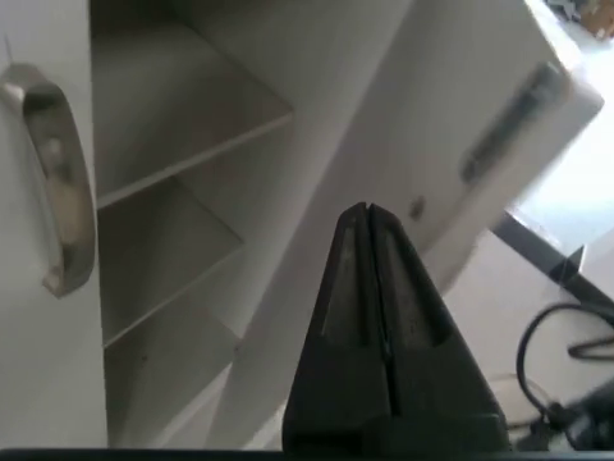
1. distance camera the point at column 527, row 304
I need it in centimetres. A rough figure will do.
The camera is 113 centimetres from the point at column 527, row 304.
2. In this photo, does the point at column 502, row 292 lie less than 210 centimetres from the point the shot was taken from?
Yep
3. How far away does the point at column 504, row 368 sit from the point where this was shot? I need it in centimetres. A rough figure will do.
Around 97 centimetres.
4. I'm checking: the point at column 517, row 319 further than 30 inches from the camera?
Yep
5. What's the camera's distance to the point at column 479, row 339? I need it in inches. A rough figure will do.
Close to 39 inches.
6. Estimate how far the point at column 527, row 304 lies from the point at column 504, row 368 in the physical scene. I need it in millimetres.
It comes to 246 millimetres.
